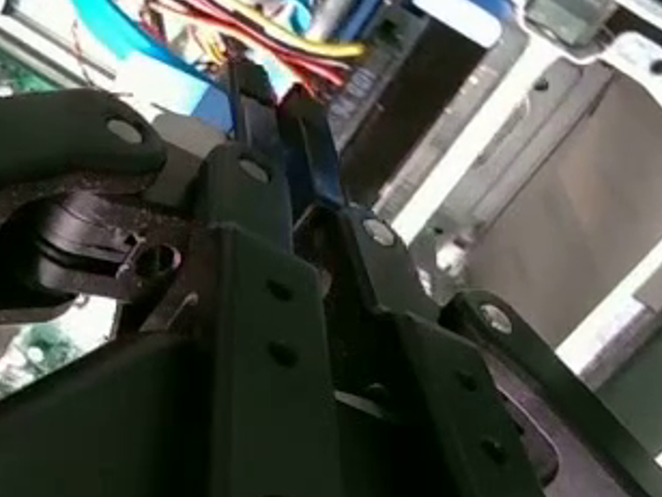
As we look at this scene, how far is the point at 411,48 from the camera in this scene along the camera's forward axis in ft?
0.564

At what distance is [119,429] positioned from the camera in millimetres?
76

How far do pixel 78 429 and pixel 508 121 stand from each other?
11.05 inches

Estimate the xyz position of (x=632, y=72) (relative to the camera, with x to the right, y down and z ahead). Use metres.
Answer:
(0.056, -0.033, 0.167)

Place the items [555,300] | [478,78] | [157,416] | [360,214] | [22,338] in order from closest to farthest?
[157,416] < [360,214] < [478,78] < [555,300] < [22,338]

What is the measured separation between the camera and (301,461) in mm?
74

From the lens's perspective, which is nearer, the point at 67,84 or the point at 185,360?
the point at 185,360

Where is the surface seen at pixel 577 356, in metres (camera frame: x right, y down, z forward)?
(0.049, 0.021, 0.183)

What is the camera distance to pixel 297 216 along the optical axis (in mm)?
137

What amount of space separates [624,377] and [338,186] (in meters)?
0.074

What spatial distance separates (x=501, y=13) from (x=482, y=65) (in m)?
0.015

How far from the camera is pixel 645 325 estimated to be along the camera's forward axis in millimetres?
175

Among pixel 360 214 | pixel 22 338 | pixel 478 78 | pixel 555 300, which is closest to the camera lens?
pixel 360 214

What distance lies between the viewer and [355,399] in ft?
0.328

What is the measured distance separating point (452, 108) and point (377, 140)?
0.017 meters

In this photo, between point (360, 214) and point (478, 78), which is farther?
point (478, 78)

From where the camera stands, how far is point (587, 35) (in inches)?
6.66

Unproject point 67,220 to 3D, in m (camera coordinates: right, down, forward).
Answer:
(-0.034, -0.003, 0.106)

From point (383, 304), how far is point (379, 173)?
0.236 ft

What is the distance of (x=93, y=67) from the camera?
0.330 meters

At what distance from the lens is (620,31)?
6.47 inches

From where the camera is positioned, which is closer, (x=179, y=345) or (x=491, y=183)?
(x=179, y=345)

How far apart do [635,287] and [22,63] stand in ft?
0.826
